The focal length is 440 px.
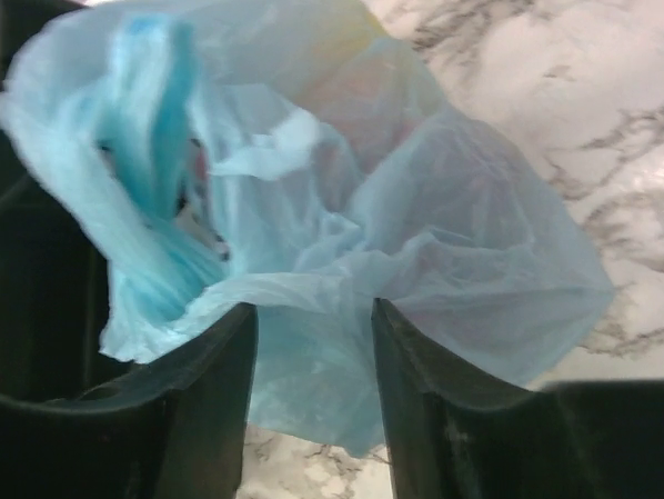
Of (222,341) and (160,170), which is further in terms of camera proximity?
(160,170)

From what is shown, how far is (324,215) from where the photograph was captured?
0.169 m

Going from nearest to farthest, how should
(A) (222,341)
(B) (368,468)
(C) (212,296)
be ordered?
(A) (222,341), (C) (212,296), (B) (368,468)

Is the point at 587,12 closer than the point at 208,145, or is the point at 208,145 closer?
the point at 208,145

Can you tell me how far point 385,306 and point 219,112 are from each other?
0.292ft

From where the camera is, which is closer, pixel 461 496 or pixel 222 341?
pixel 461 496

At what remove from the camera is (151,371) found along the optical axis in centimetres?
8.7

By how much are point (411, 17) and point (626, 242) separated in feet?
0.693

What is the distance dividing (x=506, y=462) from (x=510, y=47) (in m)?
0.289

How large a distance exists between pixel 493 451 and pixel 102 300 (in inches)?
11.53

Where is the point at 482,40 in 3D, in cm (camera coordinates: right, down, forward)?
(9.9, -13.8, 28.6)

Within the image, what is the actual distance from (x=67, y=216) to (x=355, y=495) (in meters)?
0.291

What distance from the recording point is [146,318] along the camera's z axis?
15.8 cm

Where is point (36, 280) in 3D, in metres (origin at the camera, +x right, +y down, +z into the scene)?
(-0.179, 0.019, 0.261)

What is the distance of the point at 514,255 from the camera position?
0.206 metres

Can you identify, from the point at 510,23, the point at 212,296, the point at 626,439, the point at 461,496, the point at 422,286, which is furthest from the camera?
the point at 510,23

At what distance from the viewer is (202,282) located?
162mm

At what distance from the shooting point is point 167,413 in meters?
0.069

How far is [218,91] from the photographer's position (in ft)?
0.516

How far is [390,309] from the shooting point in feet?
0.447

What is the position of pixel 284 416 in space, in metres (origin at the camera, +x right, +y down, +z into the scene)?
(-0.018, 0.062, 0.161)

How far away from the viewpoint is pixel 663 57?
229 millimetres

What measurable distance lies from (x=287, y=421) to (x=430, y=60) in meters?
0.261
